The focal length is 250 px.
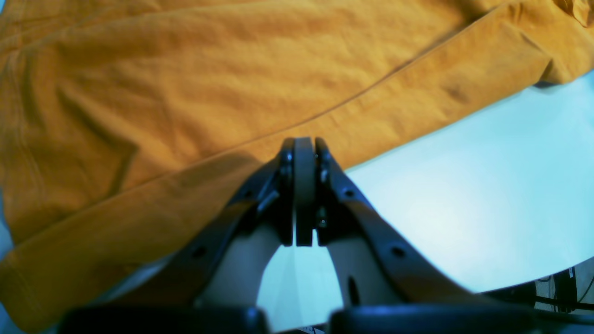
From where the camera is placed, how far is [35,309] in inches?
4.22

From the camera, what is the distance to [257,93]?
0.15m

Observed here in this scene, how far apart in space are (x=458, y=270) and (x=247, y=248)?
13.7cm

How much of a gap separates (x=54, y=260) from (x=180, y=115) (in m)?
0.09

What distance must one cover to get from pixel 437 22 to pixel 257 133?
160mm

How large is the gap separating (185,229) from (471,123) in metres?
0.19

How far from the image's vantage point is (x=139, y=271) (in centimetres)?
11.6

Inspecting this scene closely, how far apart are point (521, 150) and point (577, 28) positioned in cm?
12.7

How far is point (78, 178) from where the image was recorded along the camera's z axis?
123 millimetres

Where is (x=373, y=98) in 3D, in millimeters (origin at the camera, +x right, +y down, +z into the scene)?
(45, -45, 159)

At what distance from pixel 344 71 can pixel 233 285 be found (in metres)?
0.14

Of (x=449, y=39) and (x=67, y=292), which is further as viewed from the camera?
(x=449, y=39)

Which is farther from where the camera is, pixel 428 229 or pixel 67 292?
pixel 428 229

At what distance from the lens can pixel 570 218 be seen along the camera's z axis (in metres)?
0.17

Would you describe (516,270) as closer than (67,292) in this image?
No

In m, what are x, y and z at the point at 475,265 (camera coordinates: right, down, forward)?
(0.106, 0.059, 0.153)

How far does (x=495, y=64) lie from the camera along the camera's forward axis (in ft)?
0.56

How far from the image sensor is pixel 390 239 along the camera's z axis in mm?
67

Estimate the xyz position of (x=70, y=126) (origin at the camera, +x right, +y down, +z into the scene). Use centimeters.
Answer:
(-12.0, -2.2, 12.9)

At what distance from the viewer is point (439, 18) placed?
18.8cm

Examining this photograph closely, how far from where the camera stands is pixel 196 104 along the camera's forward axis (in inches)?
5.66
